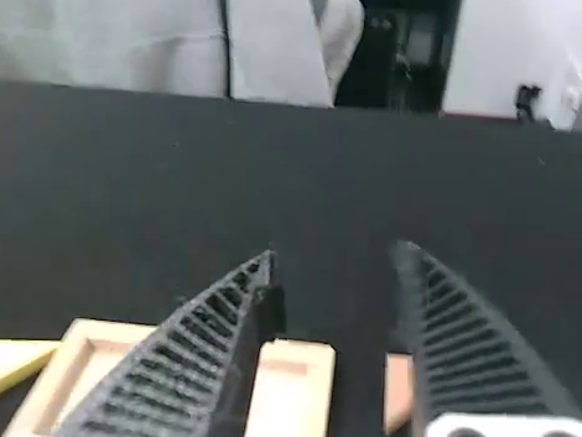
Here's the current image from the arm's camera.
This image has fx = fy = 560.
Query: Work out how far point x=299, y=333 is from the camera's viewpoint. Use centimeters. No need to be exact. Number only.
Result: 27
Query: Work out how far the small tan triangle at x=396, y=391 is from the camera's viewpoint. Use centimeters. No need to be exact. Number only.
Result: 24
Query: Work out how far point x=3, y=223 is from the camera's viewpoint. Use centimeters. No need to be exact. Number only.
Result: 36
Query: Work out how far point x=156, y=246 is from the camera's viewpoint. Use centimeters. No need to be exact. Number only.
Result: 34
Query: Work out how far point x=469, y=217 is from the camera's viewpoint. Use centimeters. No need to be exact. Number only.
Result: 33
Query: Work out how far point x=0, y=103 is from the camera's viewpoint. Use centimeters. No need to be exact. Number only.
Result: 48
